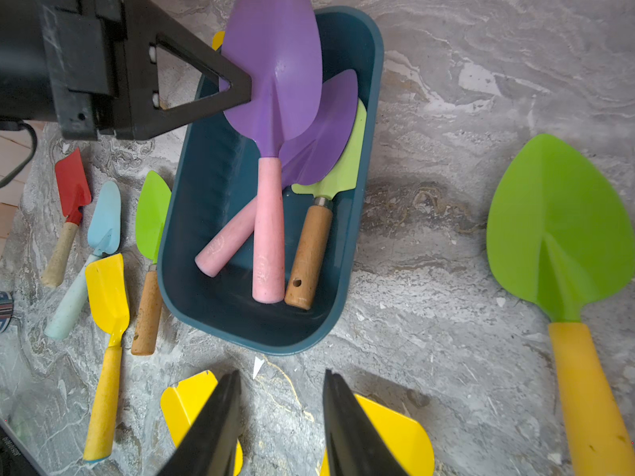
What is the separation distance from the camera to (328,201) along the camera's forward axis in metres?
0.24

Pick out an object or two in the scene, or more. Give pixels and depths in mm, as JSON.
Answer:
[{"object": "purple shovel", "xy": [272, 103], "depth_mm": 188}, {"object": "pale green shovel", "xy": [310, 247], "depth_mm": 216}, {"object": "box", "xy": [201, 206], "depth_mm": 247}]

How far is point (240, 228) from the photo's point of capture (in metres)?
0.24

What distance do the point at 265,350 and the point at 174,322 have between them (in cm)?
16.2

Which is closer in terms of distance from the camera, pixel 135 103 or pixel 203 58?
pixel 135 103

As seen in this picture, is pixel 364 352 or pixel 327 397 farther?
pixel 364 352

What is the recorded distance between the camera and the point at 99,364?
0.30 metres

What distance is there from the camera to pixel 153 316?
0.26 metres

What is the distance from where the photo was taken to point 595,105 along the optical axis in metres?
0.21

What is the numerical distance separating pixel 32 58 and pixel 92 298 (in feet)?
0.95

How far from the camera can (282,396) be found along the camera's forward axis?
235mm

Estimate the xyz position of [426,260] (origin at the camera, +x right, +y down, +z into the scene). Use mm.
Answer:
(83, 16, 222)

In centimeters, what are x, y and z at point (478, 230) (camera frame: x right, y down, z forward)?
(11.7, -0.5, 21.7)

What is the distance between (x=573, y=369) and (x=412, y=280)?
9.5 centimetres

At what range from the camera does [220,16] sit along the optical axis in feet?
1.12

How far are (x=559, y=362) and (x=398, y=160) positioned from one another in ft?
0.54

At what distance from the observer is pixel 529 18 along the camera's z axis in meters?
0.23

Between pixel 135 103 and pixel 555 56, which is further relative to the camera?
pixel 555 56
